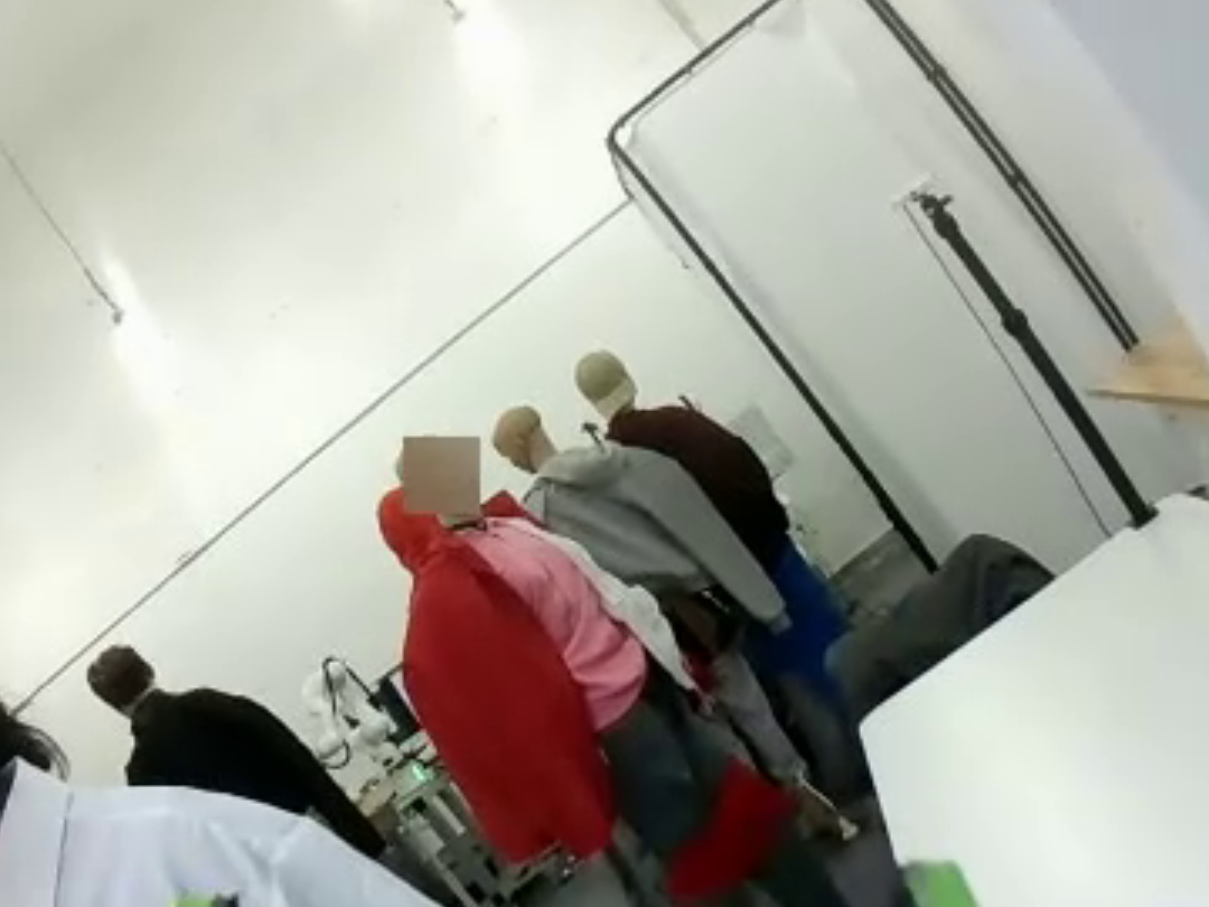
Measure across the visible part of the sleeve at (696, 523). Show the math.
Real span ≈ 63.4 cm
Edge pixels: (628, 456), (785, 612)
Span in pixels = √((785 - 628)² + (612 - 456)²) = 221 px
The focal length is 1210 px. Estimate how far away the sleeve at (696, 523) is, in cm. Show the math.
Depth = focal length · real span / span in pixels = 1210 · 63.4 / 221 = 347.1 cm
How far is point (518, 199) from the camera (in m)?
5.01
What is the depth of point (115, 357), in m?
5.39
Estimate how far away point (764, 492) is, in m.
3.46
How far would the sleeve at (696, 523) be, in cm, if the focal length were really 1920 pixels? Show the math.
Depth = focal length · real span / span in pixels = 1920 · 63.4 / 221 = 550.8 cm
